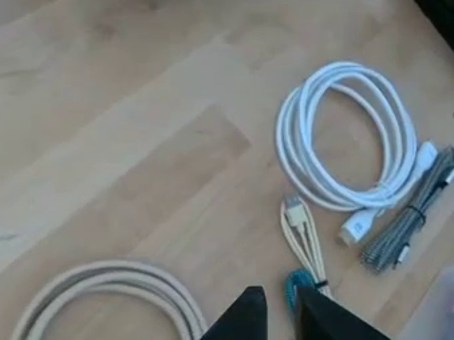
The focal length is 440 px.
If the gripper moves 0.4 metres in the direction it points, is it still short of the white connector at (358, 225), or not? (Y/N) N
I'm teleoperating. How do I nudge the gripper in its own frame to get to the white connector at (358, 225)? right: 0.096 metres, down: 0.077 metres, forward: 0.268 metres
